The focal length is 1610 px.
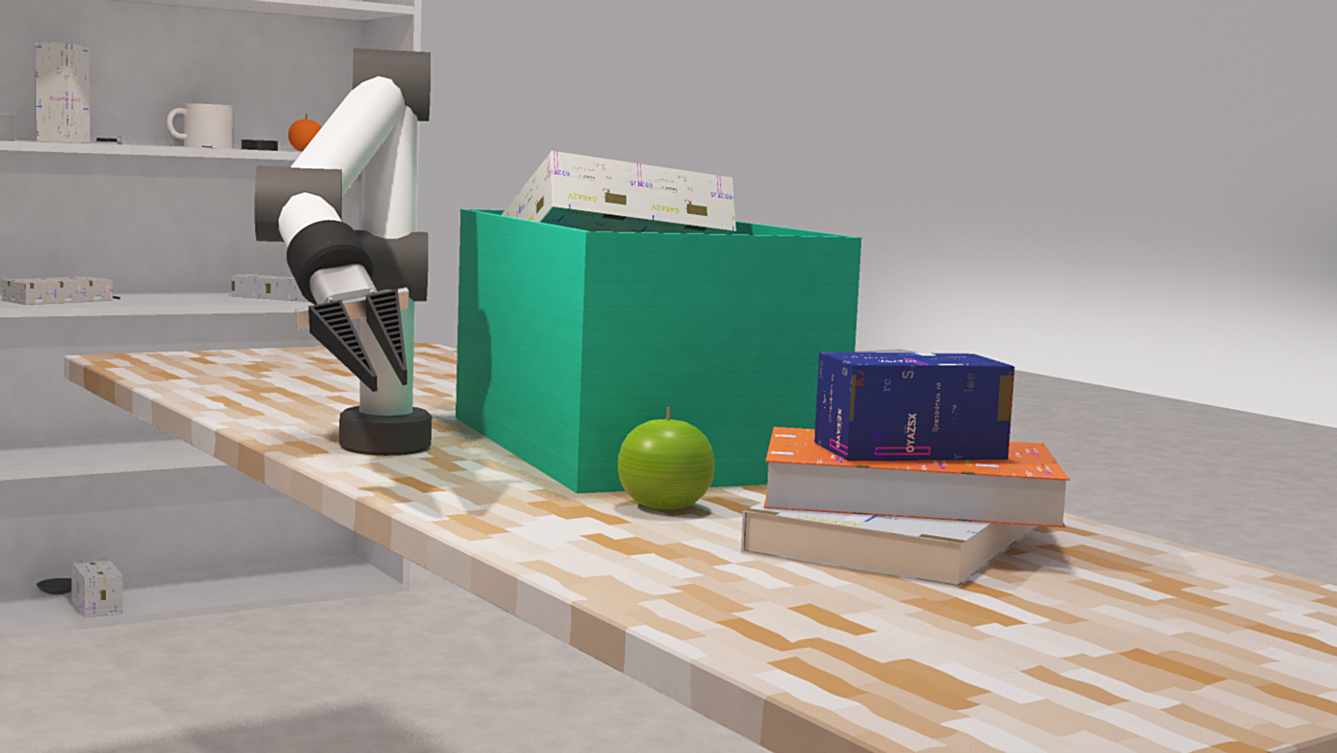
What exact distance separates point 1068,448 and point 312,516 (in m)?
2.751

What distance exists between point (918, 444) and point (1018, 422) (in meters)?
4.638

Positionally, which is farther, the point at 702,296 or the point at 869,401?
the point at 702,296

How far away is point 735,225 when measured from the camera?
1.591 m

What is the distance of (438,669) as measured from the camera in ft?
9.113

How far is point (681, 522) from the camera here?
49.77 inches

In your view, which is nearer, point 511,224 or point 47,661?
point 511,224

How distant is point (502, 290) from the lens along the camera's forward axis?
5.038 ft

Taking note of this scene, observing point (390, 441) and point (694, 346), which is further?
point (390, 441)

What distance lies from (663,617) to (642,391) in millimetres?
385

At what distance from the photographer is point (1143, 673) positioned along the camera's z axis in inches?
36.75

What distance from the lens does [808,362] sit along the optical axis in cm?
142.0

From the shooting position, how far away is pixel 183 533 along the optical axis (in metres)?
3.265

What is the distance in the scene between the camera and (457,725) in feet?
8.245

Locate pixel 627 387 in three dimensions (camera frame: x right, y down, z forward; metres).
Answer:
(-0.034, 0.009, 1.356)

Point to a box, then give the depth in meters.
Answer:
[913,406], 1.197 meters

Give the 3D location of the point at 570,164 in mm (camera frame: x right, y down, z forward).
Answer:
(-94, -202, 1535)

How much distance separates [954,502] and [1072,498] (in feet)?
11.191
